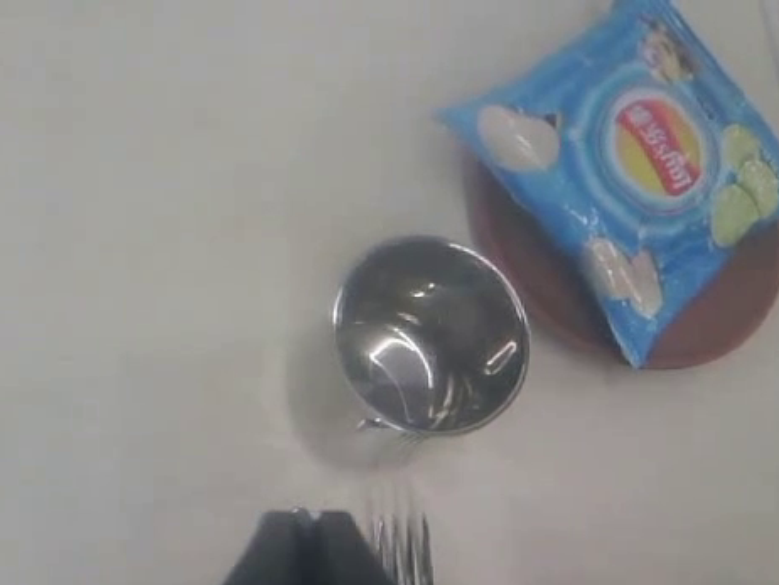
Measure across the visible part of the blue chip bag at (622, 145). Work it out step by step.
Physical size ≈ 12.0 cm
Opposite edges: (553, 56), (719, 270)
Size in pixels = √((719 - 553)² + (270 - 56)²) = 271 px
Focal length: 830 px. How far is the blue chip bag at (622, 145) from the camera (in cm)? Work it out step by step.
Distance = focal length · physical size / size in pixels = 830 · 12.0 / 271 = 36.8 cm
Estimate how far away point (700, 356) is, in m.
0.364
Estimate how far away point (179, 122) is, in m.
0.362
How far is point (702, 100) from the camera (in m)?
0.372
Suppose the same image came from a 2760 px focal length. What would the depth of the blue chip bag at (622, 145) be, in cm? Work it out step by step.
Distance = focal length · physical size / size in pixels = 2760 · 12.0 / 271 = 122.2 cm
